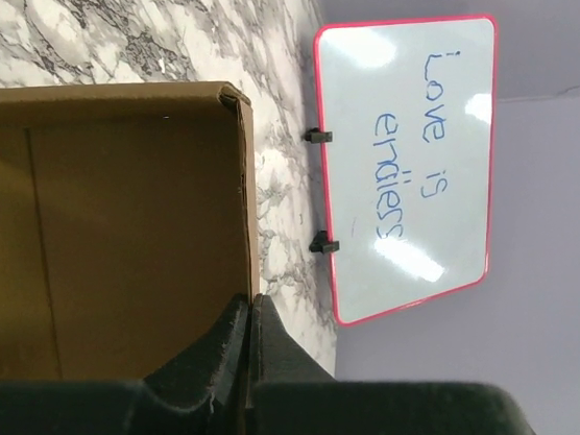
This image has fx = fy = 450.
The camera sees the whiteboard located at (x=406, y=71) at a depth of 60.9 centimetres.
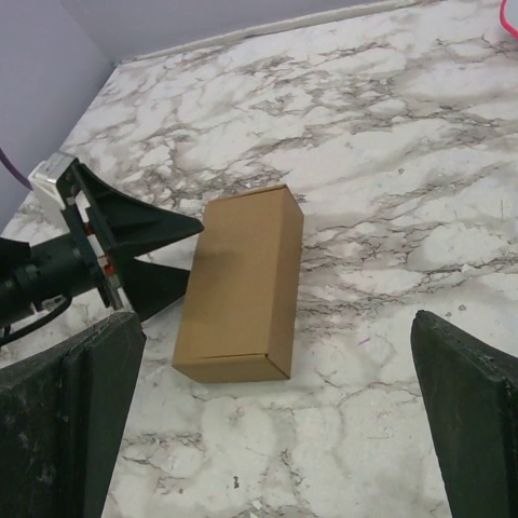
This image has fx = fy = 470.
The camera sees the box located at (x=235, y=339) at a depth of 38.9 centimetres.
